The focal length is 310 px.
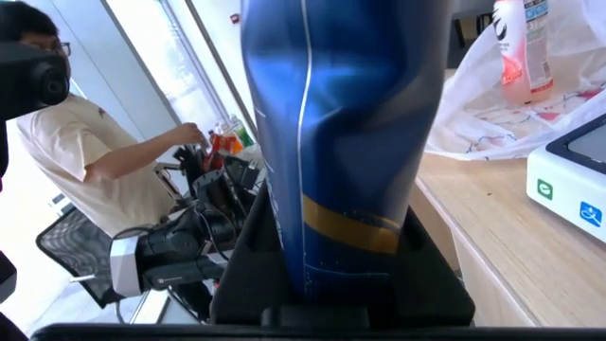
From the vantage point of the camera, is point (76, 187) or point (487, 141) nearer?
point (487, 141)

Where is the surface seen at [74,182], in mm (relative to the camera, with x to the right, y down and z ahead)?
(-828, 41, 1121)

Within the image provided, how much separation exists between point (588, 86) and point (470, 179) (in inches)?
10.22

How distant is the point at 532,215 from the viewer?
0.320 m

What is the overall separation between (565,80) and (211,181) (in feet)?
1.960

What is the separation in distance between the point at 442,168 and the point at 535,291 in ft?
0.755

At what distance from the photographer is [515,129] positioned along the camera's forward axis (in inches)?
18.18

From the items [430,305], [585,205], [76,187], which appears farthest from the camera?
[76,187]

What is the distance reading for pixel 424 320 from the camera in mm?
64

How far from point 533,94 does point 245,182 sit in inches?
19.25

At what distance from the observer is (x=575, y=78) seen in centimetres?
49.2

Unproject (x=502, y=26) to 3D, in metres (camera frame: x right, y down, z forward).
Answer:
(0.309, -0.222, 0.473)

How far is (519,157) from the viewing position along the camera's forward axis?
0.392 metres

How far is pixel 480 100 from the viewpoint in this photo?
22.15 inches

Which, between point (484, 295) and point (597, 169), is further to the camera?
point (484, 295)

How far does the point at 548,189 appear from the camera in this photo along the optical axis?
0.293m

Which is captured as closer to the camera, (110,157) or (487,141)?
(487,141)

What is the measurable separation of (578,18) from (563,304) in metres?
0.437

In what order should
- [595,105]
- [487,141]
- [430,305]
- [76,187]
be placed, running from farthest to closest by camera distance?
[76,187], [487,141], [595,105], [430,305]

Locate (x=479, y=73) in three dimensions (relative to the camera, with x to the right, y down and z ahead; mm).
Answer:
(321, -176, 554)

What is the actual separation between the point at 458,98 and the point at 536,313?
0.400 m

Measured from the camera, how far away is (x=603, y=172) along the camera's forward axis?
25.0 centimetres

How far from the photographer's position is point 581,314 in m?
0.229
